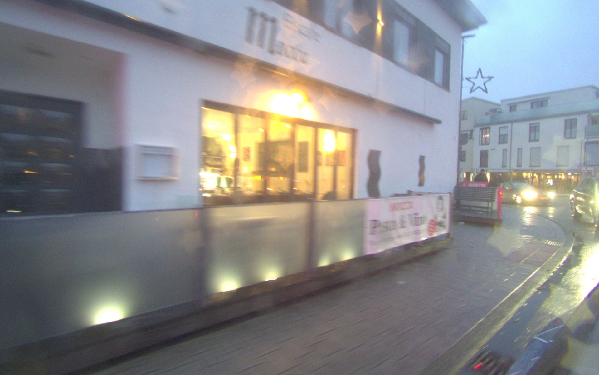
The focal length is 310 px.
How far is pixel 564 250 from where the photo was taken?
658 centimetres

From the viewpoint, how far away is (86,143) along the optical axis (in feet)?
16.3

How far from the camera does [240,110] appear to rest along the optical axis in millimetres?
5719

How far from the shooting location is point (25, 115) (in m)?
5.58

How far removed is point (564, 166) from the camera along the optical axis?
37.9m

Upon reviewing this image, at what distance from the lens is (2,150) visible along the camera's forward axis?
4.33 metres

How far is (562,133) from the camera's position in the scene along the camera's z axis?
125 feet

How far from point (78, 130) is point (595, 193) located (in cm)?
1460

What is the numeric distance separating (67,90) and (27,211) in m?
1.87

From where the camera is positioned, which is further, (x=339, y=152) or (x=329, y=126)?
(x=339, y=152)

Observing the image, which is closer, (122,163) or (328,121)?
(122,163)

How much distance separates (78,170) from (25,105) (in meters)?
1.08

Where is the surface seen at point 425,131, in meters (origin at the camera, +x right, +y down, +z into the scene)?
(4.45, -1.73, 10.59)

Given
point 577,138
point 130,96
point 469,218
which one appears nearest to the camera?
point 130,96

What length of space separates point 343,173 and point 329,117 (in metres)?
2.27

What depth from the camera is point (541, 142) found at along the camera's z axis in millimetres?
39861

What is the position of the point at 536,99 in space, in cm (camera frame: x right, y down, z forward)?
(3252, -1090, 4185)

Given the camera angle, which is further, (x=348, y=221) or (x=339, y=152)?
(x=339, y=152)

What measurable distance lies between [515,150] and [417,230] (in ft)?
153

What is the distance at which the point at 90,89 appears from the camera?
16.2 feet

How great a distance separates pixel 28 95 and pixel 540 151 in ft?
165

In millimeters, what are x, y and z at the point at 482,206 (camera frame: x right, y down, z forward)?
(7005, 806, 11632)

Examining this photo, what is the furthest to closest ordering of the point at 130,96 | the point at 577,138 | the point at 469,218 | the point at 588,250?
the point at 577,138, the point at 469,218, the point at 588,250, the point at 130,96
